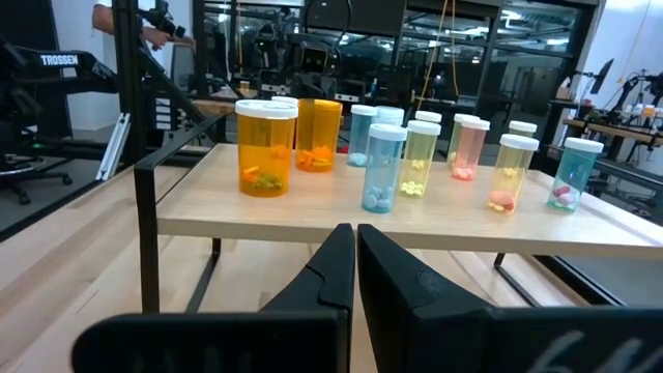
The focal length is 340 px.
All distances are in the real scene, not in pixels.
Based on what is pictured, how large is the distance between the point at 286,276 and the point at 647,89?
13.093 ft

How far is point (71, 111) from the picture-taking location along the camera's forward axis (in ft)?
11.798

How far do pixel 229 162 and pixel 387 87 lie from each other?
427.4cm

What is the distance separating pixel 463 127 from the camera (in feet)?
1.130

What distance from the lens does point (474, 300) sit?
2.40 inches

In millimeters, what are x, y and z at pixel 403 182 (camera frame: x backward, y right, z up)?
(-295, 64, 1)

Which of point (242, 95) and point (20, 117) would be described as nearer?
point (20, 117)

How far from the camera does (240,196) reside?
25.1 centimetres

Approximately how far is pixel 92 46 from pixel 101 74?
12.309ft

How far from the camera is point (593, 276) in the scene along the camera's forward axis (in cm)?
46.4

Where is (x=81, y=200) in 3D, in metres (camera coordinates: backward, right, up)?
(-0.537, -0.399, -0.027)

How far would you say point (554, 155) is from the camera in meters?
3.279

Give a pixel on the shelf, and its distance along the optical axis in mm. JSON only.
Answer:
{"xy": [323, 216], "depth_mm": 236}

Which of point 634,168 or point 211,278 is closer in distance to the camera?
point 211,278

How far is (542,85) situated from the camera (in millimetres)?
4555

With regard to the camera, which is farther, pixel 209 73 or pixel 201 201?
pixel 209 73

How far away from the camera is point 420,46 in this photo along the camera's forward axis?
4528mm

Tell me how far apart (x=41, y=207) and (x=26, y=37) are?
142.49 inches
